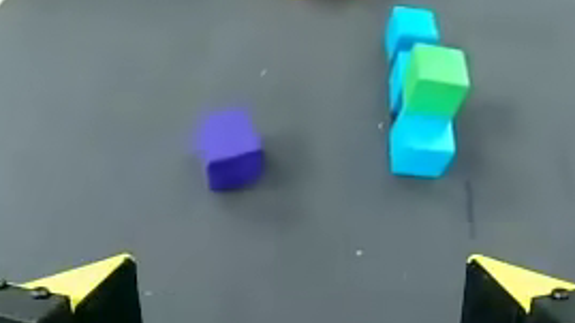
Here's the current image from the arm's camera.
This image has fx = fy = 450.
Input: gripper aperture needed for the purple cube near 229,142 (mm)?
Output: 31 millimetres.
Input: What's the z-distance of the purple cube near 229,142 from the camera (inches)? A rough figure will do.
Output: 9 inches.
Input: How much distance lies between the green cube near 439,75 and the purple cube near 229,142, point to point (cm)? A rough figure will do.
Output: 12 centimetres.
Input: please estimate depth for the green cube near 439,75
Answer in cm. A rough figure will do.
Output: 24 centimetres.
